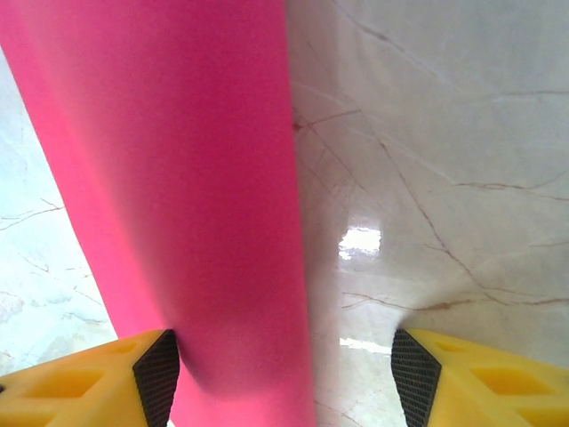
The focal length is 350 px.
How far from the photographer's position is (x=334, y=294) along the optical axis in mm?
93

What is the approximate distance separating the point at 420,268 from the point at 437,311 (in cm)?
1.3

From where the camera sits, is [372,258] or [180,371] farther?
[180,371]

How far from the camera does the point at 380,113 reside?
68 millimetres

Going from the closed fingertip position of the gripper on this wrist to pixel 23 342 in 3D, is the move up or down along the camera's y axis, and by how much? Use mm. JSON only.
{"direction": "down", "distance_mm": 35}

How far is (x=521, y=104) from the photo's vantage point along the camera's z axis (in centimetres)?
5.9

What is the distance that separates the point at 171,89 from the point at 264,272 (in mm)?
46

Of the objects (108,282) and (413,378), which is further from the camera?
(108,282)

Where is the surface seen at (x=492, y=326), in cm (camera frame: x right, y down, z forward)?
(4.9, 2.5, 7.9)

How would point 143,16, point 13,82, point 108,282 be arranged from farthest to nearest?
point 108,282 → point 13,82 → point 143,16

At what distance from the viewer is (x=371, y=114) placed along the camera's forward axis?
6.9 centimetres

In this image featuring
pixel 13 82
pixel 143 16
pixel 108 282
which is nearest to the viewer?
pixel 143 16

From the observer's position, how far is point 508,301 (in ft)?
0.247

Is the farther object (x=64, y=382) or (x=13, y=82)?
(x=13, y=82)

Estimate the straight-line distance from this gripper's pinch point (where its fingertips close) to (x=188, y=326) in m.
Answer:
0.027

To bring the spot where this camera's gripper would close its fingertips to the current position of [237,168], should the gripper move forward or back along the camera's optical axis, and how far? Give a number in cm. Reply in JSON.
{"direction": "back", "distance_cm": 1.8}

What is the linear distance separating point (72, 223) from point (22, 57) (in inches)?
2.09

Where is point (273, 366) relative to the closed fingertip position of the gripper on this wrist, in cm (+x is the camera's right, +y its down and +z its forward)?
(-0.3, 0.7, 0.5)

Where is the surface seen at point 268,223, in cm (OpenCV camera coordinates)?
(-0.3, 0.2, 8.1)

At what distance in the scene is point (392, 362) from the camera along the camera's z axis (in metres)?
0.094

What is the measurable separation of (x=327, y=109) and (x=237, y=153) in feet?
0.068

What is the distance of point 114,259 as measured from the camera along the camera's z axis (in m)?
0.115

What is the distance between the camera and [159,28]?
6.5 cm

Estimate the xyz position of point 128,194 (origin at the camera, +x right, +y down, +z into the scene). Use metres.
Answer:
(-0.038, -0.005, 0.087)

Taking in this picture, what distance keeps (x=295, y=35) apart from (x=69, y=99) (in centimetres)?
5.9

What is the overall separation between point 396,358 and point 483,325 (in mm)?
23

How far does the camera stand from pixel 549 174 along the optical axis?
0.202 ft
